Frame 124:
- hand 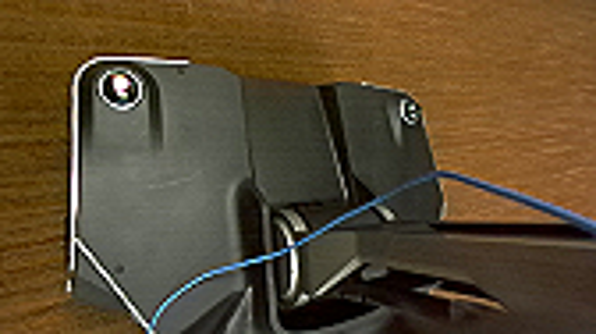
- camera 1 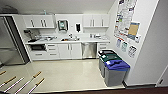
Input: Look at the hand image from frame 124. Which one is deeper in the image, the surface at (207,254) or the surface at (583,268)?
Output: the surface at (207,254)
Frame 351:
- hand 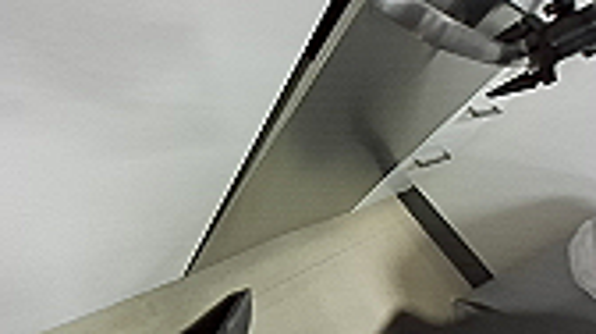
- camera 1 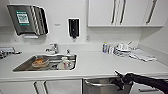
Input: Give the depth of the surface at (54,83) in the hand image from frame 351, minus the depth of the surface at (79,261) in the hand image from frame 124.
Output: -12.6 cm
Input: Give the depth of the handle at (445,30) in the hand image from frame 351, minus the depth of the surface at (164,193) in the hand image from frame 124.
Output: -7.1 cm
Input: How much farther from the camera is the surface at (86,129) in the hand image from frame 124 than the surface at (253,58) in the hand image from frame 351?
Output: 7.8 cm
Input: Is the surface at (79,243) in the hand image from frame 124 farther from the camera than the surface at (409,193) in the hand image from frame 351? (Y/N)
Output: N
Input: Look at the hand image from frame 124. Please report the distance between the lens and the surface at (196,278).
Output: 41.4 cm
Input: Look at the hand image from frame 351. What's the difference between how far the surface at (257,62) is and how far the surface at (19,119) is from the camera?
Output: 7.8 cm
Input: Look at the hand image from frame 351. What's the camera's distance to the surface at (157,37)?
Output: 25.9 cm
